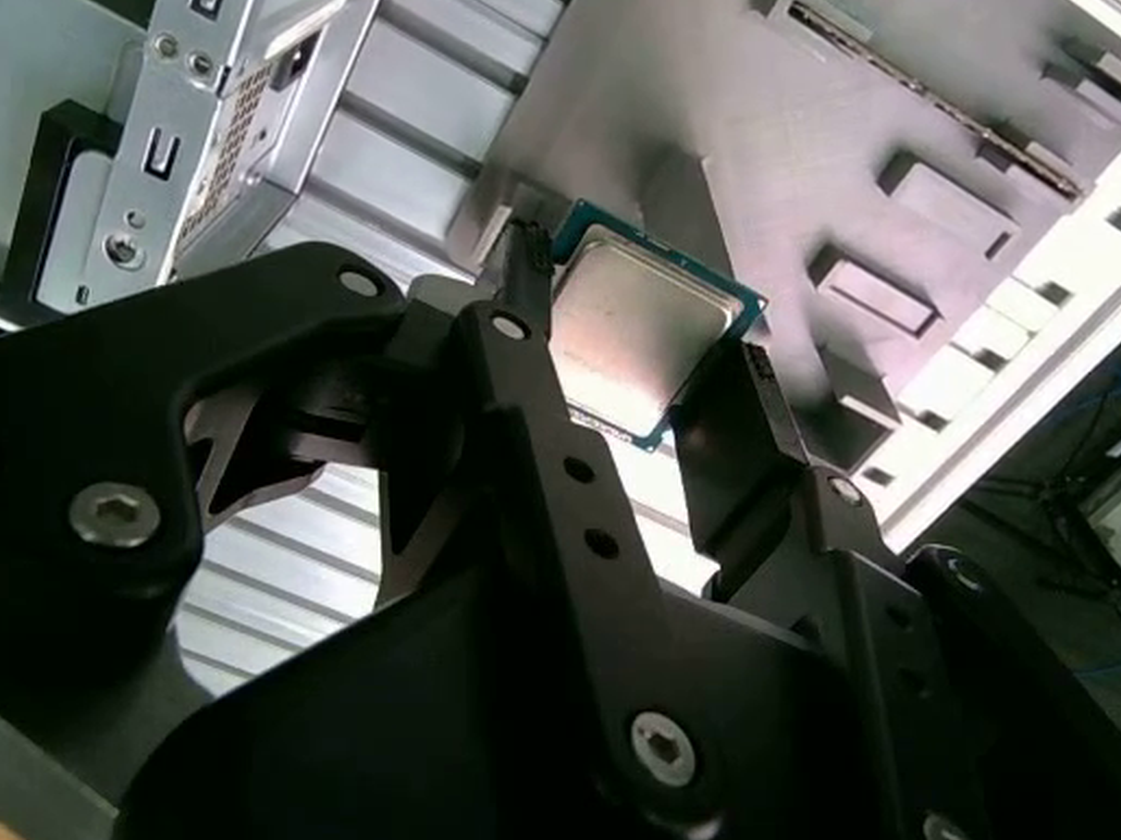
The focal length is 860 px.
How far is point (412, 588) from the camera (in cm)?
10.2
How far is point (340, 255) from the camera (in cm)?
11.2
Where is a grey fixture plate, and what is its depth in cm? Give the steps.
Pixel: (660, 64)
Edges: (568, 9), (1025, 254)
Span in pixels = √((1025 - 568)² + (254 - 9)²) = 519 px
Actual span ≈ 21.5 cm
Depth = focal length · actual span / span in pixels = 860 · 21.5 / 519 = 35.6 cm
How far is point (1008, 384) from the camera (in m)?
0.407
